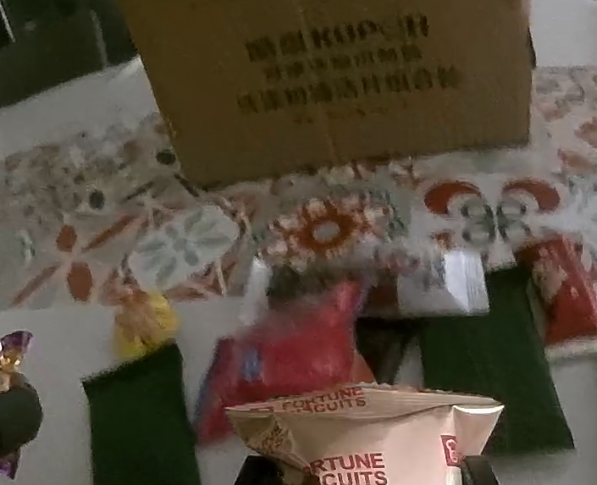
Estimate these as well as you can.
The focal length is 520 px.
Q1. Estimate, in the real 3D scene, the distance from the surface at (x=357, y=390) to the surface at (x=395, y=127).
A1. approximately 23.1 centimeters

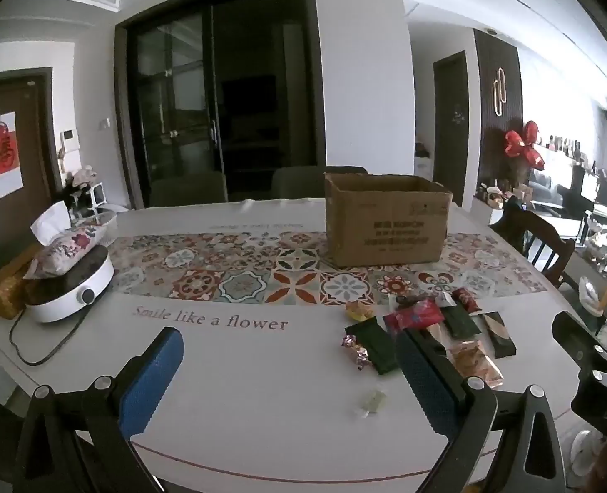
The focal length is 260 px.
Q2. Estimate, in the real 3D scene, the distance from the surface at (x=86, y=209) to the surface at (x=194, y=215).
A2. approximately 159.9 centimeters

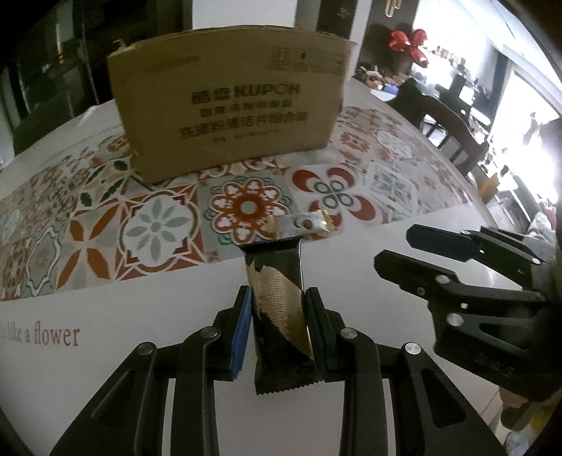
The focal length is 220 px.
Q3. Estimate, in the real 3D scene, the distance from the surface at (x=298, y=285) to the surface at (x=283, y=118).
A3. approximately 17.2 centimeters

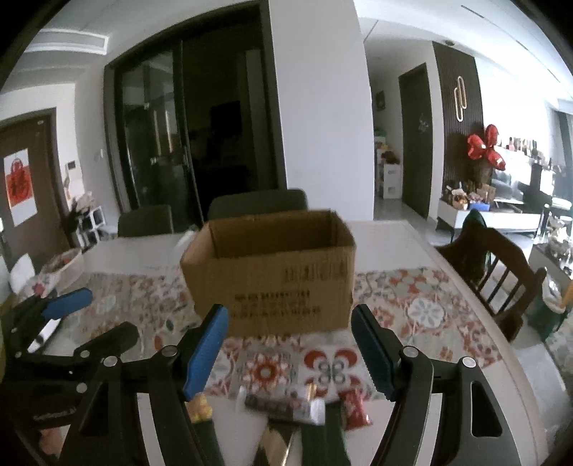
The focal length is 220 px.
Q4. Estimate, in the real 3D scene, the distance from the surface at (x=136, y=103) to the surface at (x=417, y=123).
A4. approximately 333.9 centimeters

